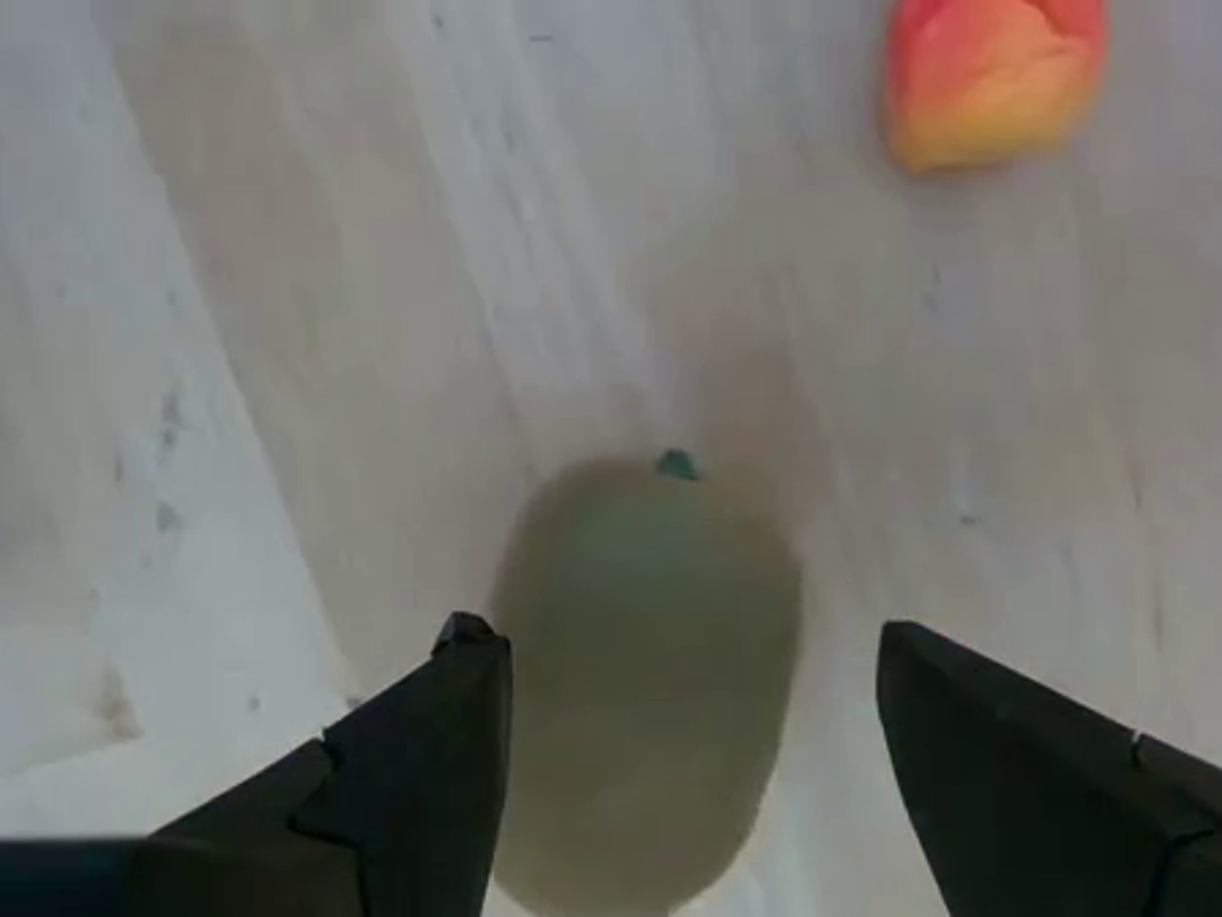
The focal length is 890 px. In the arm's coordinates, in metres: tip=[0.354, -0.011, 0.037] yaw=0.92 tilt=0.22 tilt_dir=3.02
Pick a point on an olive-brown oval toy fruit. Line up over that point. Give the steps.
Olive-brown oval toy fruit: pixel (645, 680)
Where the gripper would land: (696, 601)
Offset right in the image ≈ -0.007 m
Offset up in the image ≈ -0.011 m
Image right, in the arm's axes = (cos(yaw), sin(yaw)) = (cos(0.92), sin(0.92)) = (0.606, 0.796)
Image up, in the arm's axes = (-sin(yaw), cos(yaw)) = (-0.796, 0.606)
Move = offset right · image right + offset up · image up = -0.007 · (0.606, 0.796) + (-0.011) · (-0.796, 0.606) = (0.005, -0.012) m
Goal = tip + move = (0.354, -0.011) + (0.005, -0.012) = (0.359, -0.023) m
Length of the move = √(0.005² + (-0.012)²) = 0.013 m
Lined up already (within 0.02 m)? 0.013 < 0.02, so yes
